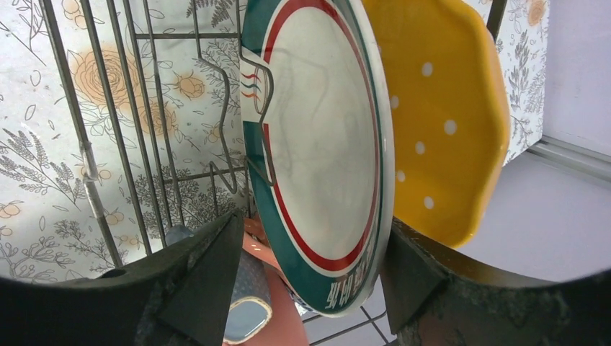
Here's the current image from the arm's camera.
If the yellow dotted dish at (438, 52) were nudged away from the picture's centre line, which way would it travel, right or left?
Right

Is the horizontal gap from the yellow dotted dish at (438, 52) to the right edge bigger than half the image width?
No

